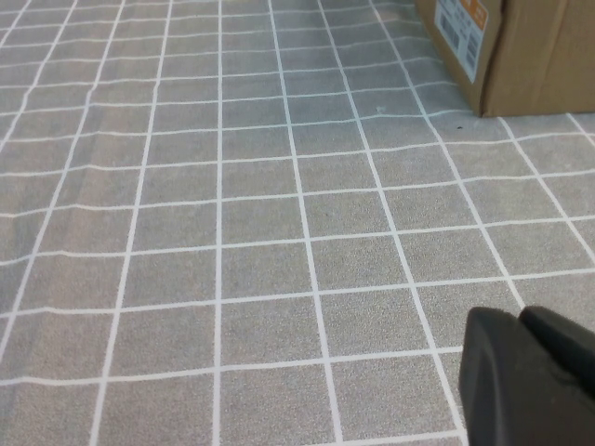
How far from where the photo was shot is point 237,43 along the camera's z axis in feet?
1.631

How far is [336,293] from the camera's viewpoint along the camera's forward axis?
0.282 meters

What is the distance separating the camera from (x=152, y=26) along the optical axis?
0.527 m

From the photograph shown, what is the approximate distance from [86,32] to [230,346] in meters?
0.390

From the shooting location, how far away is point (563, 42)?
35.5 centimetres

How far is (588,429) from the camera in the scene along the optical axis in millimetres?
68

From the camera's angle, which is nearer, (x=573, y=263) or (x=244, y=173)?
(x=573, y=263)

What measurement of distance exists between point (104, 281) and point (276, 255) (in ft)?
0.295

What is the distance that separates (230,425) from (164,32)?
0.400 meters

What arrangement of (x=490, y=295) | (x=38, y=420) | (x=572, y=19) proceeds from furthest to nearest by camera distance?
(x=572, y=19) → (x=490, y=295) → (x=38, y=420)

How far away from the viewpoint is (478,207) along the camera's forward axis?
326 millimetres

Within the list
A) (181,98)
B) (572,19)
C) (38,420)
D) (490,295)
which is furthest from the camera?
(181,98)

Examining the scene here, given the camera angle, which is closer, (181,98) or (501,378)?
(501,378)

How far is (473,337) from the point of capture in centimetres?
10.3

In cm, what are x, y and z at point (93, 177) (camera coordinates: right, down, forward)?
(-12.7, -3.7, 36.0)

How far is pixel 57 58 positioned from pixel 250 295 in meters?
0.327

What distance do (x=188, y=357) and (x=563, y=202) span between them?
228mm

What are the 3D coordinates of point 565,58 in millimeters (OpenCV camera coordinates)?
(173, -114, 363)

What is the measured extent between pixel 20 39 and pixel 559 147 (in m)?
0.461

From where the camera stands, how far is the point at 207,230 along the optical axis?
319mm

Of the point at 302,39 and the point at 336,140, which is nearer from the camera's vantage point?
the point at 336,140

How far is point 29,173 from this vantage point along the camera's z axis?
1.197 ft

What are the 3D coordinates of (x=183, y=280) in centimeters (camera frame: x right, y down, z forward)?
(-5.7, 2.3, 29.2)
